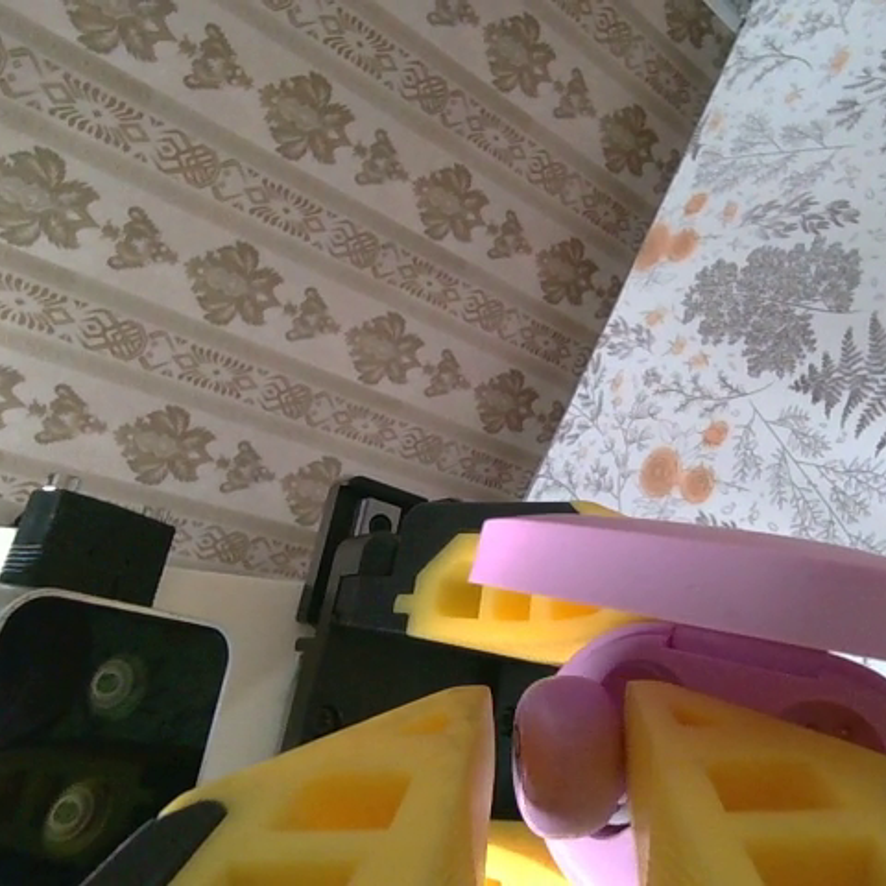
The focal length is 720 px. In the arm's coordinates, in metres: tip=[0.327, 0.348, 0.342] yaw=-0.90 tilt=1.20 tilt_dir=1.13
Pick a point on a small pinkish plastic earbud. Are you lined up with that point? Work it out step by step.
Small pinkish plastic earbud: pixel (569, 730)
Going straight down, the gripper lands: right of the picture
Offset right in the picture ≈ 0.010 m (measured parallel to the ground, though from here the point appears left of the landing spot)
Offset up in the picture ≈ -0.004 m
Picture right, in the arm's axes = (cos(yaw), sin(yaw)) = (cos(-0.90), sin(-0.90)) = (0.622, -0.783)
Picture up, in the arm's axes = (-sin(yaw), cos(yaw)) = (0.783, 0.622)
Move = offset right × picture right + offset up × picture up = 0.010 × (0.622, -0.783) + (-0.004) × (0.783, 0.622) = (0.003, -0.010) m
Goal = tip + move = (0.327, 0.348) + (0.003, -0.010) = (0.330, 0.338) m
Length of the move = √(0.003² + (-0.010)²) = 0.010 m
Lined up (within 0.02 m)? 0.010 < 0.02, so yes
